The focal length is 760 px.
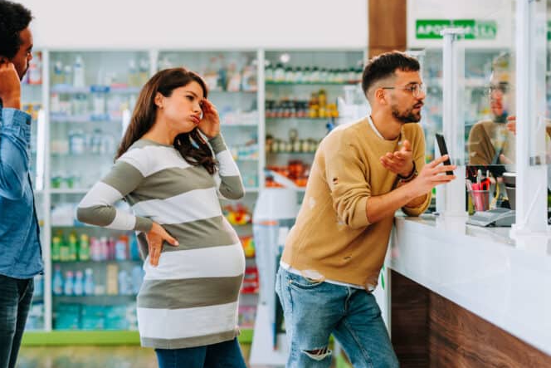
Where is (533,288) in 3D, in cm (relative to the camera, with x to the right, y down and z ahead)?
(56, 23, 167)

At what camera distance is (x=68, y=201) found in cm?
659

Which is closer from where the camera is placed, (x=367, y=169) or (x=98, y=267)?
(x=367, y=169)

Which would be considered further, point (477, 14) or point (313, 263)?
point (477, 14)

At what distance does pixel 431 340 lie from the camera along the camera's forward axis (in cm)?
295

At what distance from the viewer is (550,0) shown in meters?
2.19

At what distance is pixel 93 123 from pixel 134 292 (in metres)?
1.54

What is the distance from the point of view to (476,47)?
3.51 metres

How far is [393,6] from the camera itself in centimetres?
642

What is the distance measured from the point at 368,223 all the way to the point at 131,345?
415cm

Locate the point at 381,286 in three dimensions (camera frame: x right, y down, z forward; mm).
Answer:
(496, 480, 3562)

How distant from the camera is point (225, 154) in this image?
2694mm

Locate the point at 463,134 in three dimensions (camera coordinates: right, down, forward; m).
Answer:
(0.79, -0.21, 3.21)

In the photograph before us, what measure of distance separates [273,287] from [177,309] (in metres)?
3.06

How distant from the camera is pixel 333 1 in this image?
21.4 ft

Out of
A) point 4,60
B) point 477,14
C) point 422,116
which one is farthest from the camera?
point 477,14

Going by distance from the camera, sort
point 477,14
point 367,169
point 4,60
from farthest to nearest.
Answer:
point 477,14, point 367,169, point 4,60

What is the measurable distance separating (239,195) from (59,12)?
4.33 meters

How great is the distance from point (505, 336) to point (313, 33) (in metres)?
4.64

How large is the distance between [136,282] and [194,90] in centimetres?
429

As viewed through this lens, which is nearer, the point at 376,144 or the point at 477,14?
the point at 376,144

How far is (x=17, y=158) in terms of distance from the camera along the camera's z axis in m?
1.92

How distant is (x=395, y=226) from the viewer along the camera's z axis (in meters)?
2.89
